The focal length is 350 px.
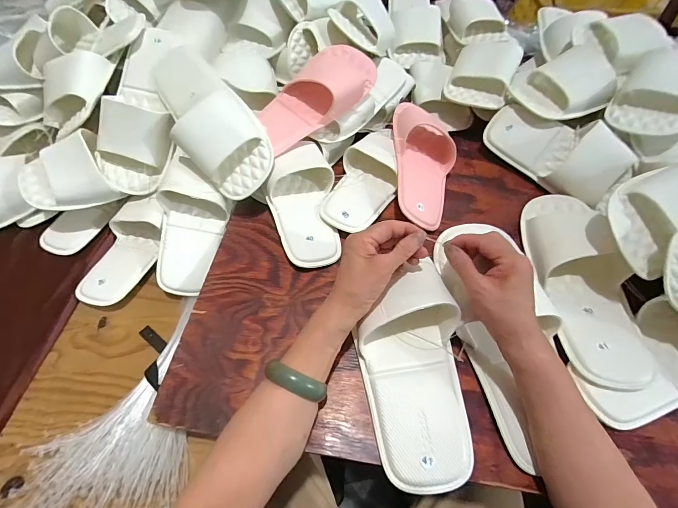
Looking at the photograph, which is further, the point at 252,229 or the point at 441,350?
the point at 252,229

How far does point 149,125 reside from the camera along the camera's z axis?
0.482m

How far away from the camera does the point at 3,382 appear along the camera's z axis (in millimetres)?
432

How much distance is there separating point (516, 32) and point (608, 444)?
857mm

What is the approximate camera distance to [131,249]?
1.714ft

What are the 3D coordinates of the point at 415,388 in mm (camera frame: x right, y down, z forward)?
(81, 143, 368)

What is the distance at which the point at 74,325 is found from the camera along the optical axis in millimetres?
470

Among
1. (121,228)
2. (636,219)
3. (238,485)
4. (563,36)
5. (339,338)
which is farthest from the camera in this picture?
(563,36)

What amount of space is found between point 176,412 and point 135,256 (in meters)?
0.256

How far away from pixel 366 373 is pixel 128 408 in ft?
0.910

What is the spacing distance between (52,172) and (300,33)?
420mm

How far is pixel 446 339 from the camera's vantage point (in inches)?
15.16

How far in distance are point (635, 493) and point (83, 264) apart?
696 mm

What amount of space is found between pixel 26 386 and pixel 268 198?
15.03 inches

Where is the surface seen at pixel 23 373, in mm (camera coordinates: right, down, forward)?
(-399, 152, 438)

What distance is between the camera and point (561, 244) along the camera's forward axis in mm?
436

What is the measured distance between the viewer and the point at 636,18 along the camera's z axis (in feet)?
1.894

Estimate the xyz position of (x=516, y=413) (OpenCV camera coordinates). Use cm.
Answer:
(18.0, 16.2, 35.3)

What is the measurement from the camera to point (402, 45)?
666 mm

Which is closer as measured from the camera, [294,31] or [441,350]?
[441,350]

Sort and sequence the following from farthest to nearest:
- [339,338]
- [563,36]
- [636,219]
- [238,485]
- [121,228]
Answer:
[563,36] > [121,228] > [636,219] > [339,338] > [238,485]

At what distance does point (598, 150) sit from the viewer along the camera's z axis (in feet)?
1.592
